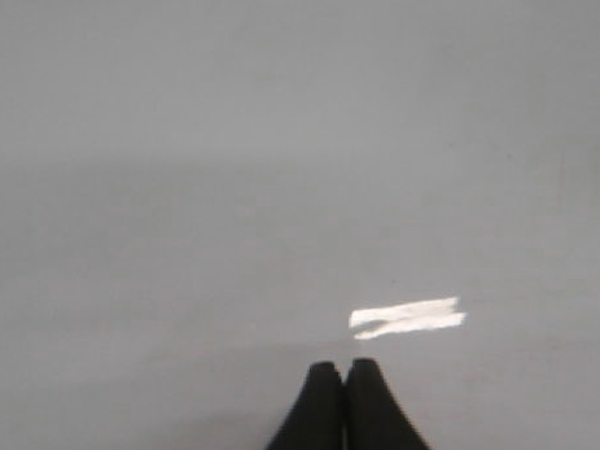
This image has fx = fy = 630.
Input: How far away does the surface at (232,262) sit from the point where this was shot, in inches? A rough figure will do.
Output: approx. 6 in
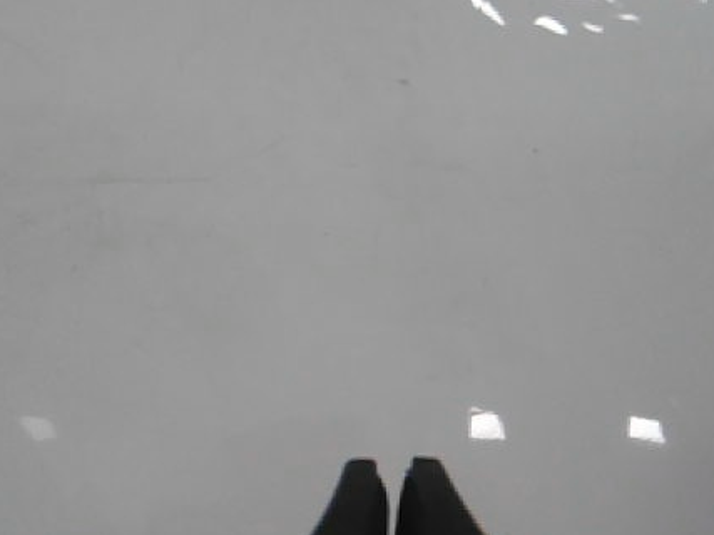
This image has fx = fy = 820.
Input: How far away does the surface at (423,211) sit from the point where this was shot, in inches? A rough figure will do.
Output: approx. 8 in
